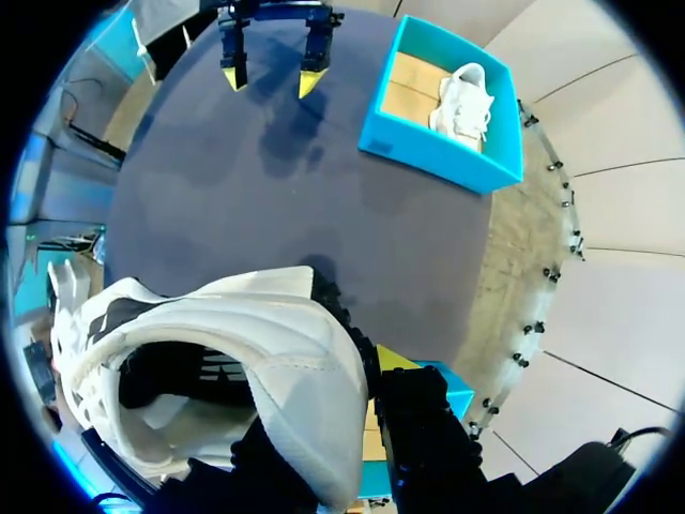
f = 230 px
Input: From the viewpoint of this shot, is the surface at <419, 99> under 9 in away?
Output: No
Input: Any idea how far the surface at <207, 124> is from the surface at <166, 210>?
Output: 21.0 cm
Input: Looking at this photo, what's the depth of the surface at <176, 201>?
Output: 35.3 cm
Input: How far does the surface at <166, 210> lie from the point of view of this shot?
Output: 35.0 cm
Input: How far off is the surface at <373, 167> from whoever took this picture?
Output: 41.6 cm
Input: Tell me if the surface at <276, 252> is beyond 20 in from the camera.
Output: No
